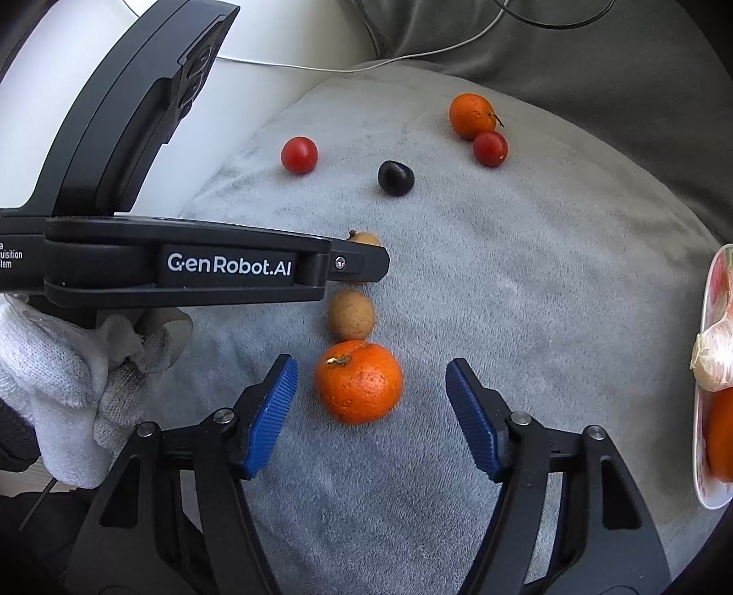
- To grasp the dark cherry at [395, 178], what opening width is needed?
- Around 2.4 centimetres.
